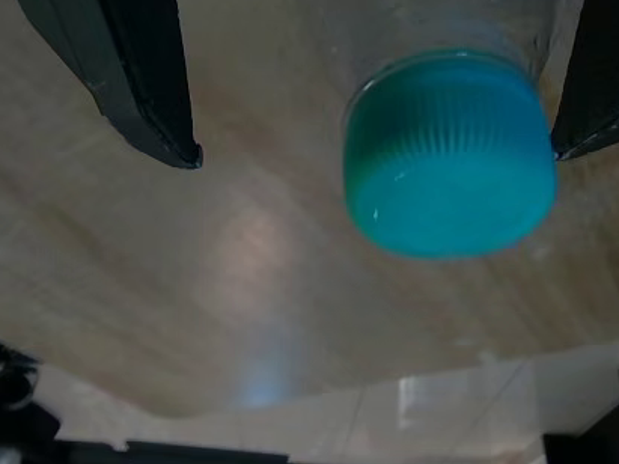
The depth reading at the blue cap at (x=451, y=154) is 8.1 cm.
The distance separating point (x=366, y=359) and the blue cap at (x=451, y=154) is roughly 57.4 cm.
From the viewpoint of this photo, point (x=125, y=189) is 42.4 cm away.
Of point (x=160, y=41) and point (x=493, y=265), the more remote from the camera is point (x=493, y=265).
